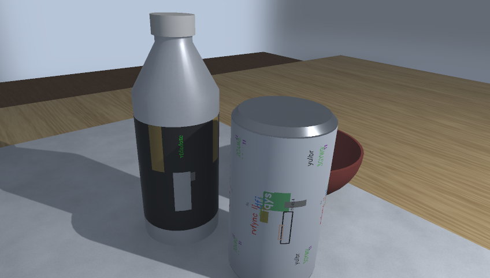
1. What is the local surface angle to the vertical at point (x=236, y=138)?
roughly 0 deg
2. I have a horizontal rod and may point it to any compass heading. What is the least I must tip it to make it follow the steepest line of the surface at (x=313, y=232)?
roughly 90 deg
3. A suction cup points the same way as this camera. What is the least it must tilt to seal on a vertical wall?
roughly 24 deg
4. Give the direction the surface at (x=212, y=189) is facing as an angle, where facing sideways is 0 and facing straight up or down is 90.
roughly 0 deg
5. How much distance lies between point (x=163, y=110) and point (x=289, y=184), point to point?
roughly 10 cm
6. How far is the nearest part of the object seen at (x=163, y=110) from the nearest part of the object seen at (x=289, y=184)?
roughly 2 cm
